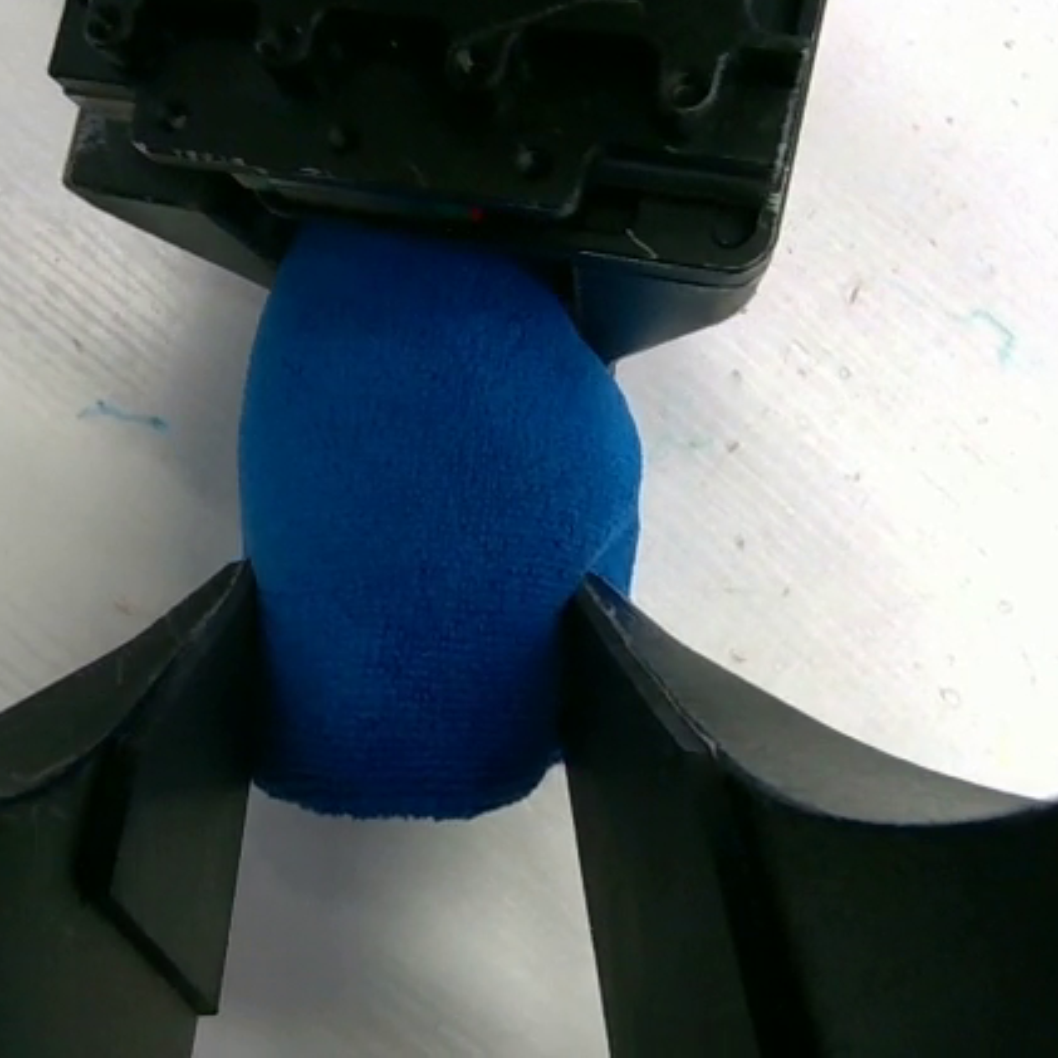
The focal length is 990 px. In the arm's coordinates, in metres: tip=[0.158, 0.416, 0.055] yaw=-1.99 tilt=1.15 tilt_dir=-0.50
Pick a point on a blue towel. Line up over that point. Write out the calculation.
Blue towel: pixel (443, 461)
Going straight down, the gripper lands at: (408, 589)
Gap right in the image ≈ 0.001 m
Gap up in the image ≈ 0.013 m
Image right, in the arm's axes = (cos(yaw), sin(yaw)) = (cos(-1.99), sin(-1.99)) = (-0.407, -0.913)
Image up, in the arm's axes = (-sin(yaw), cos(yaw)) = (0.913, -0.407)
Move = gap right · image right + gap up · image up = 0.001 · (-0.407, -0.913) + 0.013 · (0.913, -0.407) = (0.011, -0.006) m
Goal = tip + move = (0.158, 0.416) + (0.011, -0.006) = (0.169, 0.410) m
Length of the move = √(0.011² + (-0.006)²) = 0.013 m
Lined up already (within 0.02 m)? 0.013 < 0.02, so yes
